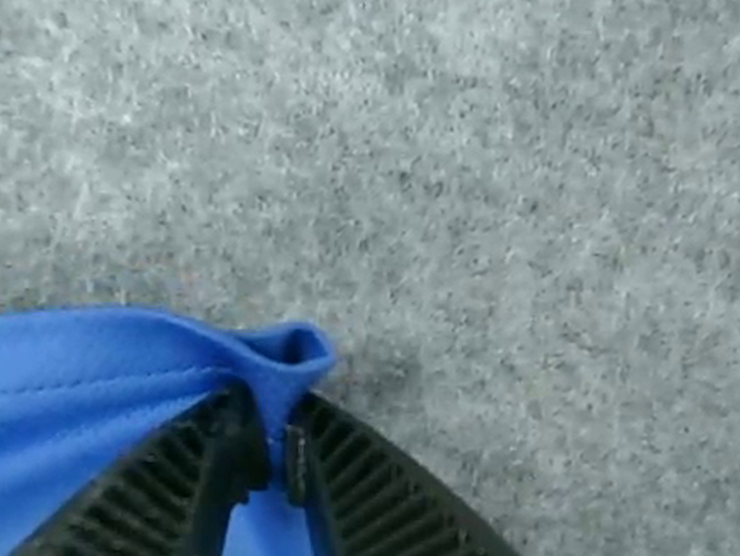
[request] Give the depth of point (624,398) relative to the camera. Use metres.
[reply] 0.153 m
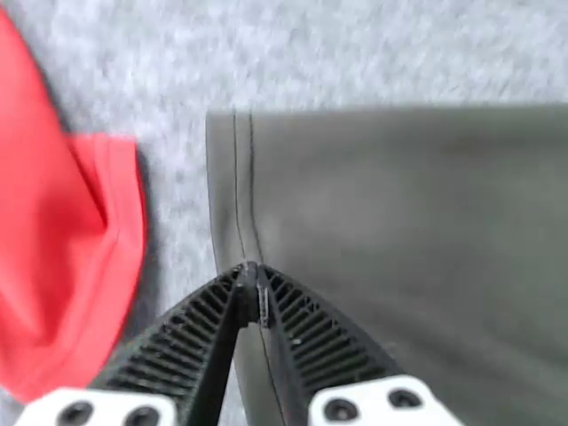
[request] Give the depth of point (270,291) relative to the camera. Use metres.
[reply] 0.112 m
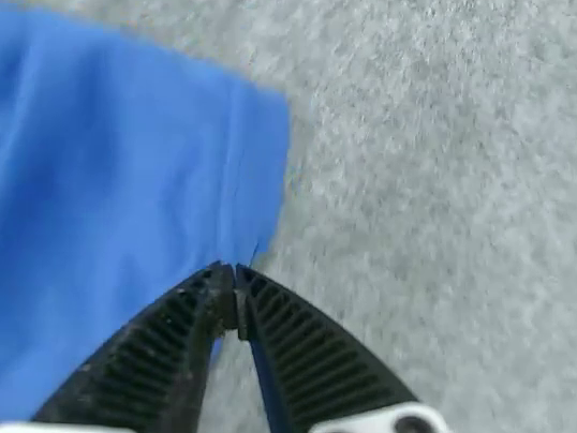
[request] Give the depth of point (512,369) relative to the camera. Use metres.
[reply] 0.262 m
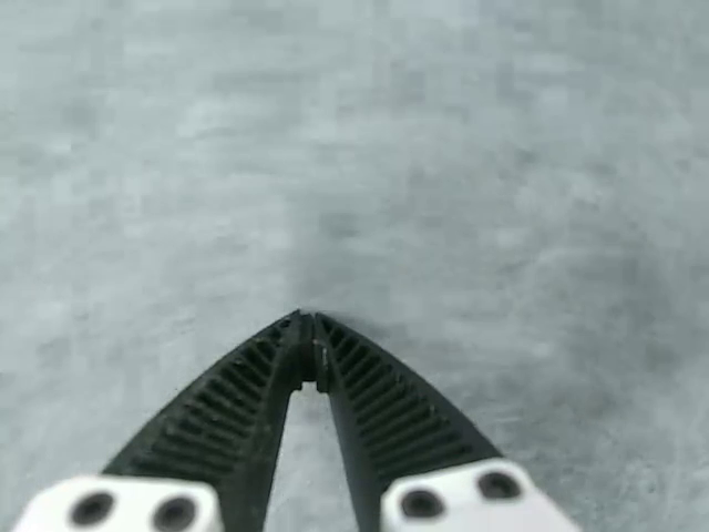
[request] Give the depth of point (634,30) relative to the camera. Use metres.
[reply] 0.114 m
